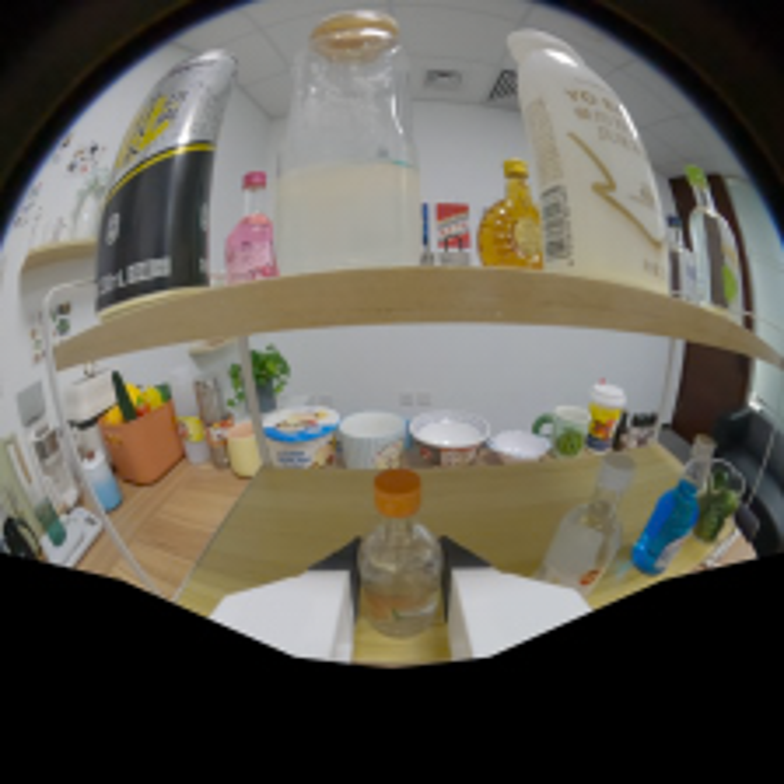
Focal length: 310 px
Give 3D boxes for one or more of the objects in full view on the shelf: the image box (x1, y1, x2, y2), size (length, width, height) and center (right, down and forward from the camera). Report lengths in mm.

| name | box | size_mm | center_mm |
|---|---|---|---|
| clear glass bottle | [536, 452, 634, 595] | [38, 22, 100] | [93, 81, 113] |

